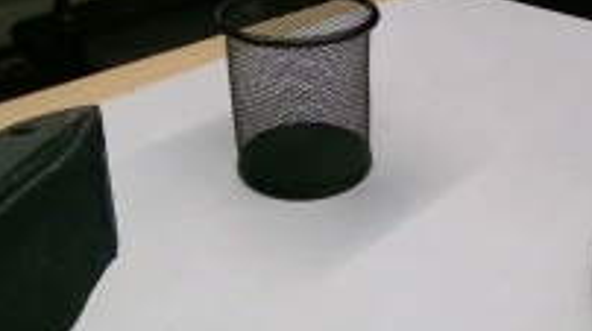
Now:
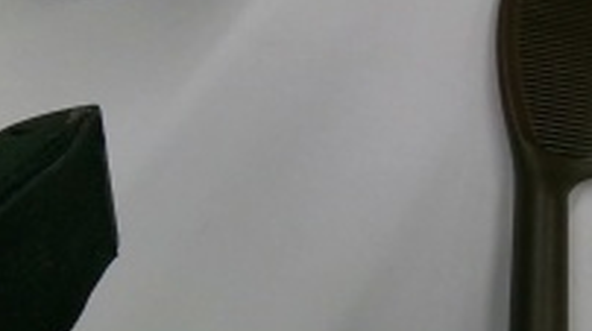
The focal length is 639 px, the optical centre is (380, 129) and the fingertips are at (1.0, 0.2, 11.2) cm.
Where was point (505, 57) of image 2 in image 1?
out of view
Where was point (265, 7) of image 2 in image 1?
[416, 225]
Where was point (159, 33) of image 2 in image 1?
[331, 230]
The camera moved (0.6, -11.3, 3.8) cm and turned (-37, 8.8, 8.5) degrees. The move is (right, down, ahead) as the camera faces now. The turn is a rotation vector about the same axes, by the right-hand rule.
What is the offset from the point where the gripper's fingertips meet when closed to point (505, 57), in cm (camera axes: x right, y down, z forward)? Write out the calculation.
Match in image 1: out of view, so can't triangulate
Estimated depth ≈ 24.9 cm
Right of the camera = (x − centre x) × depth ÷ focal length = (505 − 380) × 24.9 ÷ 639 = 4.9 cm
Down from the camera = (y − centre y) × depth ÷ focal length = (57 − 129) × 24.9 ÷ 639 = -2.8 cm
Offset = (right, down, depth) − fingertips = (4.9, -2.8, 24.9) − (1.0, 0.2, 11.2) = (3.9, -3.0, 13.7) cm
If I closed now, would that point be between the fingertips? no
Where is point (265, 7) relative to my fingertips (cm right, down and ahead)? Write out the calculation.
Match in image 1: (416, 225)
Lens distortion: small
With the camera's turn undone = (416, 225) rotated by (37, -8.8, -8.5) degrees = (294, -216)
Disparity in y = -216 − 7 = -223 px
Pixels from centre = -216 − 129 = -345 px
Depth = (focal length × move down − pixels from centre × move ahead) ÷ disparity = (639 × (-11.3) − (-345) × 3.8) ÷ (-223) = (-7220.7 − (-1311)) ÷ (-223) = -5909.7 ÷ (-223) = 26.5 cm
Right of the camera = (x − centre x) × depth ÷ focal length = (265 − 380) × 26.5 ÷ 639 = -4.8 cm
Down from the camera = (y − centre y) × depth ÷ focal length = (7 − 129) × 26.5 ÷ 639 = -5.1 cm
Offset = (right, down, depth) − fingertips = (-4.8, -5.1, 26.5) − (1.0, 0.2, 11.2) = (-5.8, -5.3, 15.3) cm
If I closed now, would that point be between the fingertips? no
